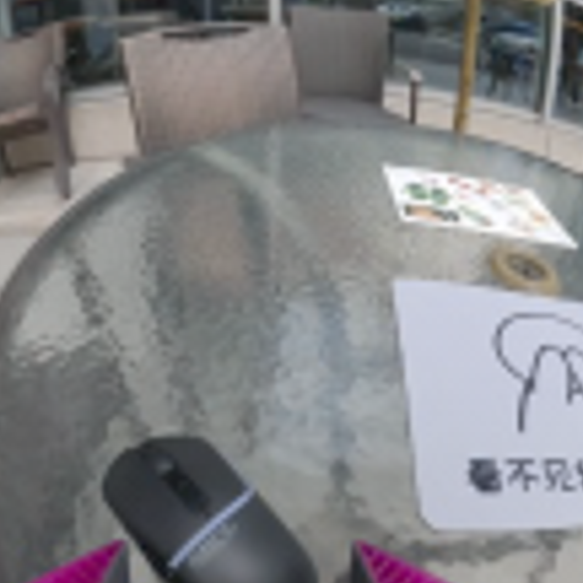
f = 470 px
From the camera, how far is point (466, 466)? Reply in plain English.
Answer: The distance between the lens and point (466, 466) is 236mm.
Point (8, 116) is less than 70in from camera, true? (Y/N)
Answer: N
